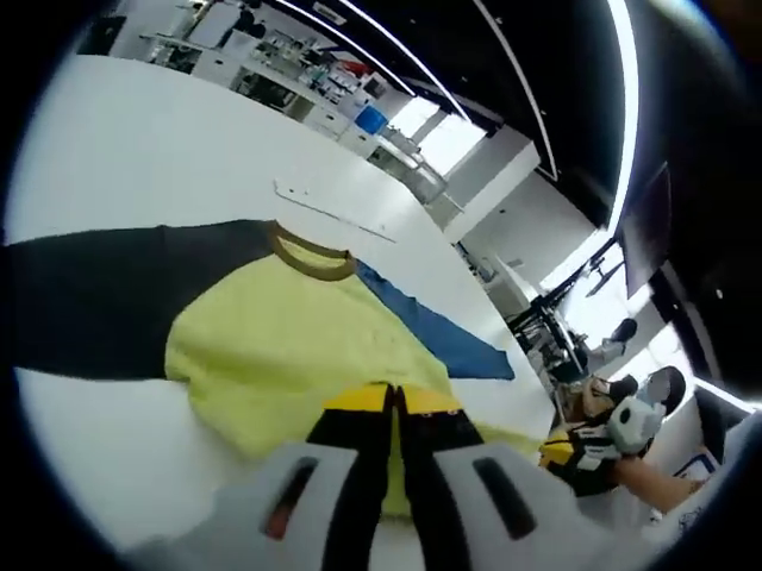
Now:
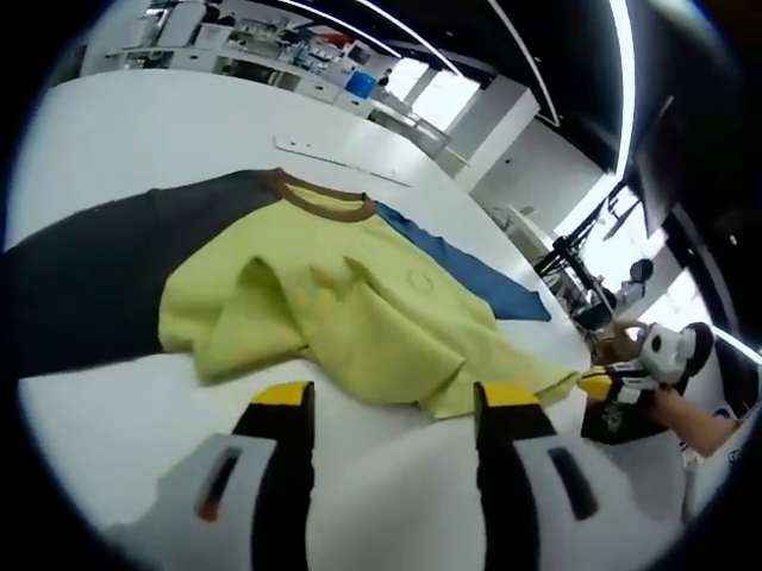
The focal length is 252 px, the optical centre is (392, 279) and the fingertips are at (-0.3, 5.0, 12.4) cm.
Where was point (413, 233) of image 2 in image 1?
[386, 293]
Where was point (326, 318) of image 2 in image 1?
[302, 371]
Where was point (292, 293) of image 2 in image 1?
[274, 345]
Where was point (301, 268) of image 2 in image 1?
[284, 322]
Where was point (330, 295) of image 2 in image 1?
[306, 350]
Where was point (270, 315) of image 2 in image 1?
[255, 364]
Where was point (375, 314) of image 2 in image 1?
[342, 371]
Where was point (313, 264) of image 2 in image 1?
[294, 319]
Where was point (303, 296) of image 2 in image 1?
[282, 349]
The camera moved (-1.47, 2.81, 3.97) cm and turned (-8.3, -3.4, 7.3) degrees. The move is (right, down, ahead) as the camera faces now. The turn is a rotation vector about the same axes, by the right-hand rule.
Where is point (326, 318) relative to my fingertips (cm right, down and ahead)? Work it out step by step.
In image 1: (302, 371)
Lens distortion: too large to triangulate
Depth ≈ 14.5 cm
Right of the camera = (x - centre x) × depth / focal length = (326 - 392) × 14.5 / 252 = -3.8 cm
Down from the camera = (y - centre y) × depth / focal length = (318 - 279) × 14.5 / 252 = 2.2 cm
Offset = (right, down, depth) - fingertips = (-3.8, 2.2, 14.5) - (-0.3, 5.0, 12.4) = (-3.5, -2.8, 2.1) cm
Is that point where the fingertips would close? no
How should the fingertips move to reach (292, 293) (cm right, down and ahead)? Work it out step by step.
In image 1: (274, 345)
Lens distortion: too large to triangulate
Depth ≈ 13.1 cm
Right of the camera ≈ -5.5 cm
Down from the camera ≈ 0.8 cm
Offset = (right, down, depth) - fingertips = (-5.5, 0.8, 13.1) - (-0.3, 5.0, 12.4) = (-5.2, -4.2, 0.7) cm
Is that point where the fingertips would close? no
